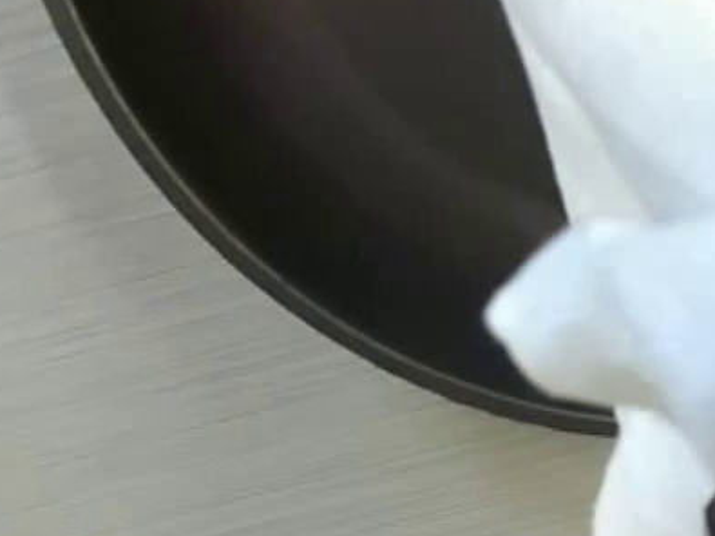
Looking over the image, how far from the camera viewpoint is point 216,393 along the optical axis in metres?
0.43

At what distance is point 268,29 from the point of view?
388 millimetres

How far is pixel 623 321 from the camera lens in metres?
0.13

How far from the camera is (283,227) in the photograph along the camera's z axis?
0.38 meters

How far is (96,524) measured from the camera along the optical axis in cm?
45.4

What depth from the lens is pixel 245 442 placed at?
1.423ft

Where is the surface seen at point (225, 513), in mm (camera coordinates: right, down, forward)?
(-42, 81, 445)

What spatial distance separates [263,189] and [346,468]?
0.333ft

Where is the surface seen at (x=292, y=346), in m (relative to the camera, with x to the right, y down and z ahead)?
(-0.019, 0.025, 0.419)

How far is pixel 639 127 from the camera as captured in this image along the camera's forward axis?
138 mm

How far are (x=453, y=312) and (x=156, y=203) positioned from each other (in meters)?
0.09

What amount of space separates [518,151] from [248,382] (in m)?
0.11

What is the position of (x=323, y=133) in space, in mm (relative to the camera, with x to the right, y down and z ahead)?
(-9, -38, 394)

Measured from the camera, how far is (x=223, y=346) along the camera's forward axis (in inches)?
16.63

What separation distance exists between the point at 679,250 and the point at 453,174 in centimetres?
27.0

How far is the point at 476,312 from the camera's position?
15.20 inches
